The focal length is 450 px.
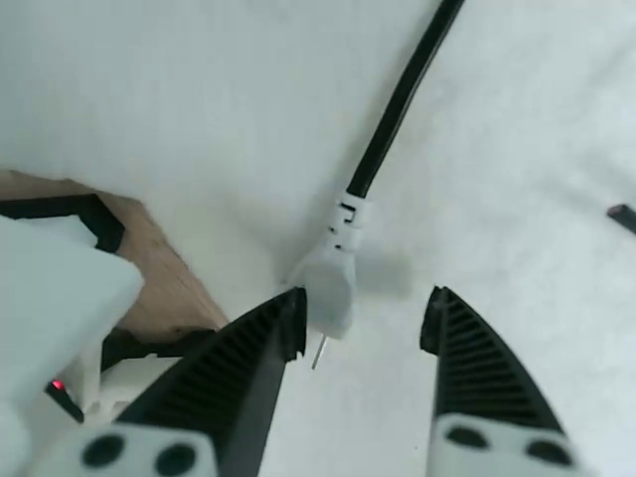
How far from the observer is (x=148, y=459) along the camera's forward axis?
69 mm

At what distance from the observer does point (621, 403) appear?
13.9 centimetres

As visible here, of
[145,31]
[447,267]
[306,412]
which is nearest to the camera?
[145,31]

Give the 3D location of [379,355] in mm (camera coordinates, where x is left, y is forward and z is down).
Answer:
(-15, 135, 35)

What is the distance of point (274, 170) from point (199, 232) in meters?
0.028

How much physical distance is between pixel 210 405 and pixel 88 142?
74 millimetres

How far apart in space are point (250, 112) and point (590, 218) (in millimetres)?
91

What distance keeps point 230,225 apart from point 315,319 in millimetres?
35

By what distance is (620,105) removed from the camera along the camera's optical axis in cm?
10.7

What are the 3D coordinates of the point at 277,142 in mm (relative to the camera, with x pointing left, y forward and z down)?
(13, 112, -24)

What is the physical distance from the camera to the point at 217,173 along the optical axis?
4.56 inches

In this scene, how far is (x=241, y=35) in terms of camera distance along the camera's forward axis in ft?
0.339

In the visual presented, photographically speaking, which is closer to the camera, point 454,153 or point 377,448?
point 454,153

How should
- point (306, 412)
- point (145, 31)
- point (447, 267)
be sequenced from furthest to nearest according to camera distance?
1. point (306, 412)
2. point (447, 267)
3. point (145, 31)

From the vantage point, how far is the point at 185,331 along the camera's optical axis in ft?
0.445

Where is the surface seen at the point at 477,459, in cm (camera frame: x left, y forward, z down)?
(-2.3, 7.1, 3.5)

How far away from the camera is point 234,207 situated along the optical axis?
4.69 inches

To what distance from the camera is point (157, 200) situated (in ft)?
0.392

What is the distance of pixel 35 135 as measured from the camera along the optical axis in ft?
0.374

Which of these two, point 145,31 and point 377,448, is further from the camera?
point 377,448

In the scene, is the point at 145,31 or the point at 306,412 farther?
the point at 306,412

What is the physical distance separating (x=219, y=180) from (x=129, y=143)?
2.4 centimetres
